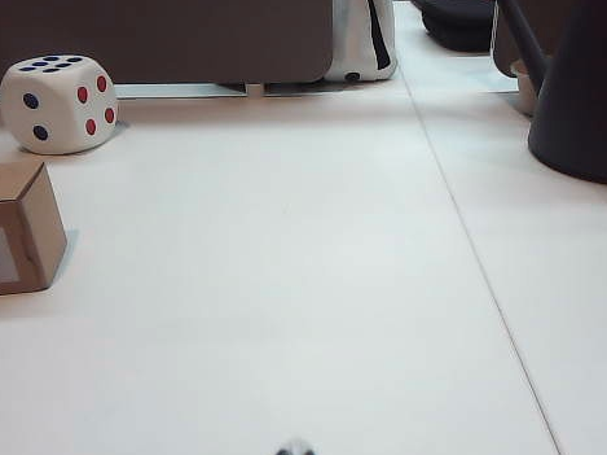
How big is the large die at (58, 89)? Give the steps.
Real span ≈ 10.4 cm
Edge pixels: (58, 55), (58, 153)
Span in pixels = 153 - 55 = 98 px
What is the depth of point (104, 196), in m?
0.515
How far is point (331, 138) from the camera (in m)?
0.637
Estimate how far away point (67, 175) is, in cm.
55.4
